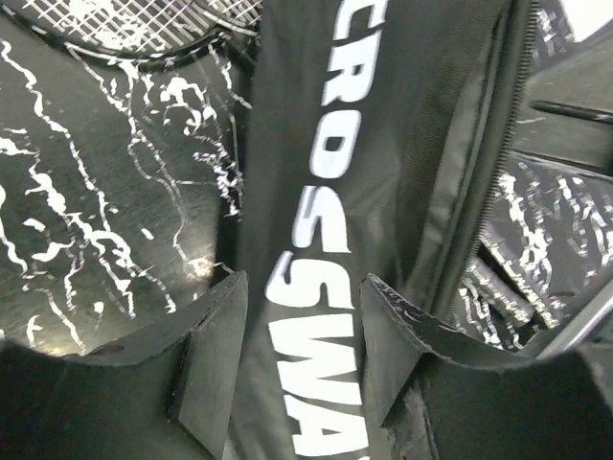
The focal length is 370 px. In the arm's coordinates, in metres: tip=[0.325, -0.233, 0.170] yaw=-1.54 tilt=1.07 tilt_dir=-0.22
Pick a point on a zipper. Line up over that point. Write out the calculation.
Zipper: at (518, 28)
Spot straight below the gripper: (220, 284)
Error right in the image ≈ 0.074 m
Error up in the image ≈ 0.104 m
Image right, in the arm's axes = (cos(yaw), sin(yaw)) = (cos(-1.54), sin(-1.54)) = (0.031, -1.000)
Image up, in the arm's axes = (-sin(yaw), cos(yaw)) = (1.000, 0.031)
Move = error right · image right + error up · image up = 0.074 · (0.031, -1.000) + 0.104 · (1.000, 0.031) = (0.106, -0.071) m
Goal = tip + move = (0.325, -0.233) + (0.106, -0.071) = (0.431, -0.304) m
Distance to move = √(0.106² + (-0.071)²) = 0.128 m
Lined up already (within 0.02 m)? 0.128 ≥ 0.02, so no
